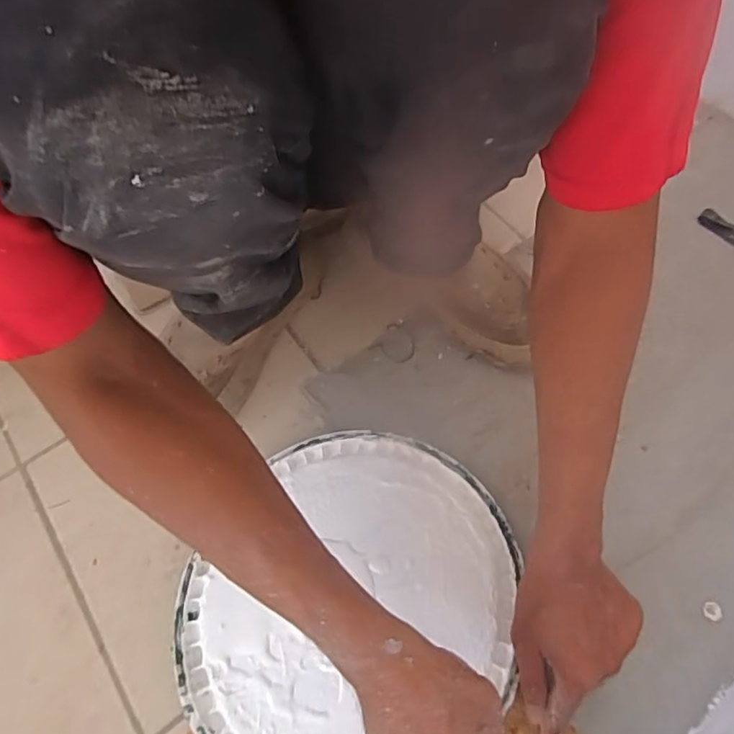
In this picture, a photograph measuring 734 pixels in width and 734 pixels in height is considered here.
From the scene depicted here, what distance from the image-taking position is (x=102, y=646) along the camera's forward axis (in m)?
0.541

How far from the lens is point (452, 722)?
0.344m

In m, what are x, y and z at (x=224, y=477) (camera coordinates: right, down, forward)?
(-0.083, 0.066, 0.354)

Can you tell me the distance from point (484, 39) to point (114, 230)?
6.00 inches

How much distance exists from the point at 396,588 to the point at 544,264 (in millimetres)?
309

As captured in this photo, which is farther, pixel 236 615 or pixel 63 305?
pixel 236 615

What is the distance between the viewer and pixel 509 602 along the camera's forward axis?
1.612 ft

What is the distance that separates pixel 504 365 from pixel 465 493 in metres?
0.151

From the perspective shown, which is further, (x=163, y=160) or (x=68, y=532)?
(x=68, y=532)

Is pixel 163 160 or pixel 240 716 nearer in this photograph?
pixel 163 160

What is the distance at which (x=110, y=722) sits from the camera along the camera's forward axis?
1.673 feet

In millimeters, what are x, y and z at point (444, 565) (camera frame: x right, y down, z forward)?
(72, 176, 509)

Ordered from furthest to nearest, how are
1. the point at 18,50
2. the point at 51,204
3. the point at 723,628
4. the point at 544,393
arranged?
the point at 723,628 > the point at 544,393 > the point at 51,204 > the point at 18,50

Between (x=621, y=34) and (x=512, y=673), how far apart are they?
1.512ft

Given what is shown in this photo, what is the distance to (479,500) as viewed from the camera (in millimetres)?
534

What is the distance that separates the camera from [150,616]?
1.796 feet

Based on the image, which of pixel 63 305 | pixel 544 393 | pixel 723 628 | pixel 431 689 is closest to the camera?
pixel 63 305

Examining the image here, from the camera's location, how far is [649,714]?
46.1 cm

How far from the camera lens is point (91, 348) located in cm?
33.4

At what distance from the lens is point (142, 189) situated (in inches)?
7.99

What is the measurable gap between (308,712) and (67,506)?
1.032 ft

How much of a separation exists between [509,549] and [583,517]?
0.108 metres

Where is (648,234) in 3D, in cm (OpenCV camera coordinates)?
(18.6, -8.7, 35.0)
